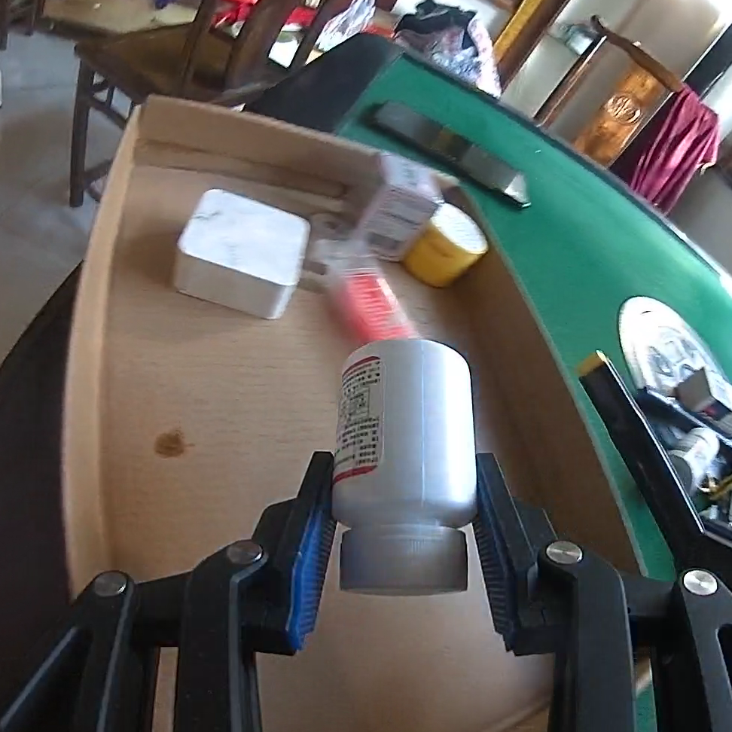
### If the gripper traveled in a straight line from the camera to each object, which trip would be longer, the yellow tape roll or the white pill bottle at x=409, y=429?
the yellow tape roll

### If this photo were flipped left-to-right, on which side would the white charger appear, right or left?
right

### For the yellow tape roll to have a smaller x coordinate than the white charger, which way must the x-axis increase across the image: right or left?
left

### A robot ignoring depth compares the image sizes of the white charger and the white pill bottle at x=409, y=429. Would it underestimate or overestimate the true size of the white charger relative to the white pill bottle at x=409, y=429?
underestimate

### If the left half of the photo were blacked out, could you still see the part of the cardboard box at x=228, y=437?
no

